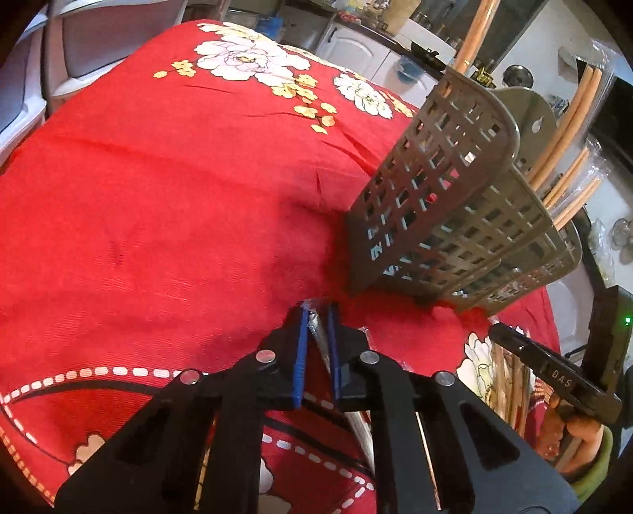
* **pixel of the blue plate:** Not in view.
* **grey slotted utensil holder visible:** Yes.
